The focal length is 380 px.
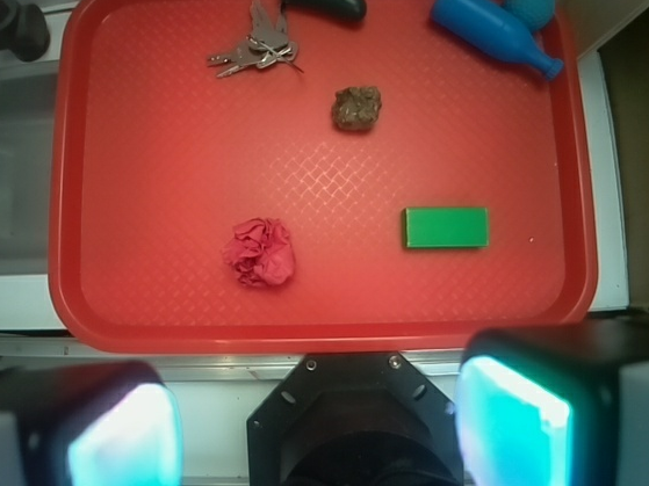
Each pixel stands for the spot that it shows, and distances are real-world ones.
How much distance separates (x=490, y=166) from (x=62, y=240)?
34.4 cm

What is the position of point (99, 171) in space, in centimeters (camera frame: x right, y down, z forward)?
(-18.3, -5.9, 30.4)

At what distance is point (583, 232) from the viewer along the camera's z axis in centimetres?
29.4

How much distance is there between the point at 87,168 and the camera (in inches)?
11.98

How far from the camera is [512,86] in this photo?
0.321m

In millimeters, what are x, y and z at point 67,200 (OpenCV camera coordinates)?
(-201, -34, 290)

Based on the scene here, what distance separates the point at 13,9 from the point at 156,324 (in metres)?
0.289

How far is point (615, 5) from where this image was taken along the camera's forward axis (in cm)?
26.5

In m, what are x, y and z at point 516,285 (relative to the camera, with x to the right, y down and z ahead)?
(0.154, 0.034, 0.303)

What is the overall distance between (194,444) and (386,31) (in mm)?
372

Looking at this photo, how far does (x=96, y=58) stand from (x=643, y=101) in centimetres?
45.9

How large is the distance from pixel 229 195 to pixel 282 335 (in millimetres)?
118

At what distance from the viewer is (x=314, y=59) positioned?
319 mm

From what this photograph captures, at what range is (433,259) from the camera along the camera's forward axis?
304mm

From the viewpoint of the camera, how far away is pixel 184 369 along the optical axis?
29.2cm

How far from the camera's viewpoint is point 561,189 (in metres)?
0.312

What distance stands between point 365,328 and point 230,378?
0.111 meters

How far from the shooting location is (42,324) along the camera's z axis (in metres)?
0.298
